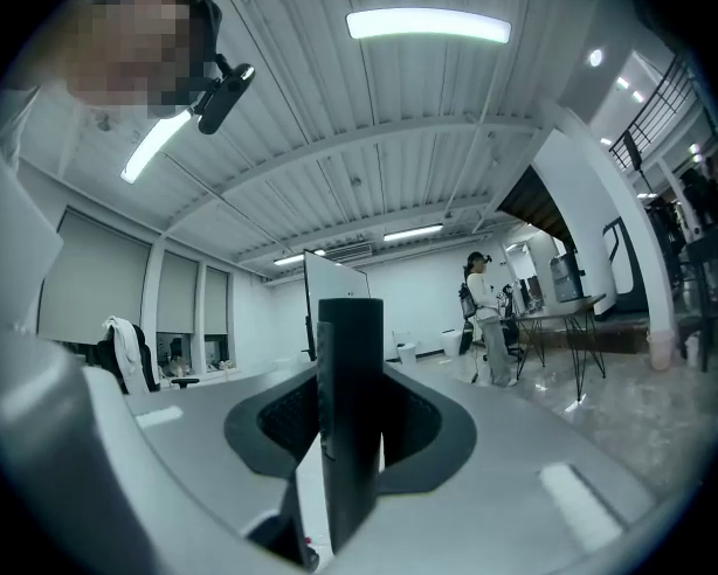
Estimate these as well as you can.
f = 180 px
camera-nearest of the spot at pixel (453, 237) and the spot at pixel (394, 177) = The spot at pixel (394, 177).
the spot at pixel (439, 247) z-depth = 398 cm.
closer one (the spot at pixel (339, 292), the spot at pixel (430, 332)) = The spot at pixel (339, 292).
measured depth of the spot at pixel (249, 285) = 404 cm.
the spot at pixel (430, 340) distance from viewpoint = 387 cm.
